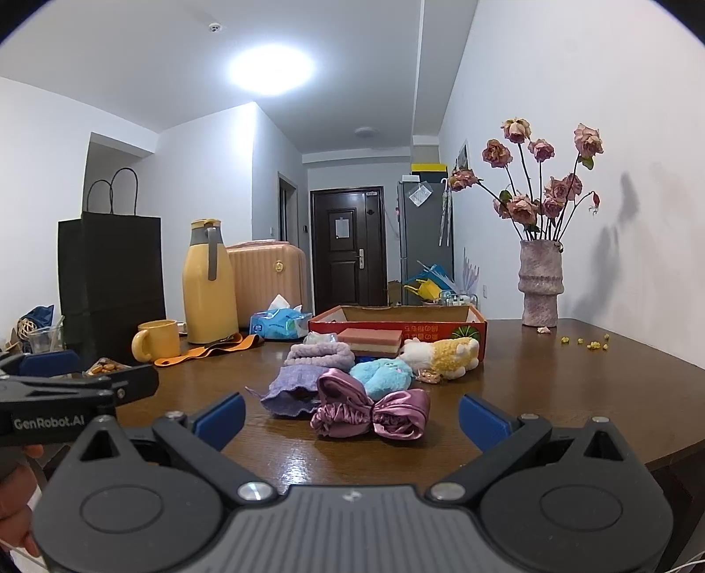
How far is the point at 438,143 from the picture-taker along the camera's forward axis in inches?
142.07

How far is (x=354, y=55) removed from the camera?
6.955ft

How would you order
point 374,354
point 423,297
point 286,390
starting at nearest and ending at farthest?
point 286,390 < point 374,354 < point 423,297

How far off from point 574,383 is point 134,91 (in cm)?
367.1

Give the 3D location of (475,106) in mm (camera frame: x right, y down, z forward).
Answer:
(849, -1485, 1836)

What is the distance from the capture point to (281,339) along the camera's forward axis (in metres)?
0.77

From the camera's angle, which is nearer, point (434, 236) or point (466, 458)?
point (466, 458)

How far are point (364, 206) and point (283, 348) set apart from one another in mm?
4790

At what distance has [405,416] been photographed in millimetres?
303

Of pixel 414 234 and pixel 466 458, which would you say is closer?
pixel 466 458

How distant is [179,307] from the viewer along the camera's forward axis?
3260mm

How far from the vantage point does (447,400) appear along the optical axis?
1.329ft

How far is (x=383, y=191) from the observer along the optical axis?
197.21 inches

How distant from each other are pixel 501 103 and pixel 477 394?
1.67 meters

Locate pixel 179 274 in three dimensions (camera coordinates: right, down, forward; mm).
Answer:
(-1902, -471, 3200)

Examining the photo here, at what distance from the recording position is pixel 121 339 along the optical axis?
0.57 metres

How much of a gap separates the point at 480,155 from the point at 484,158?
154.0cm

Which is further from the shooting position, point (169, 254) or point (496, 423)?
point (169, 254)

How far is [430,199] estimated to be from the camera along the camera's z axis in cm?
326.7

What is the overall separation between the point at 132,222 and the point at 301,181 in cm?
460.2

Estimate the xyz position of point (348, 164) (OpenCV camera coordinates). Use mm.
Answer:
(-90, -2520, 4979)

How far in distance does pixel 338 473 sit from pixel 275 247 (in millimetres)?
722

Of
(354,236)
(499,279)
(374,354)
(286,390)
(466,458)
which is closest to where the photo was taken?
(466,458)
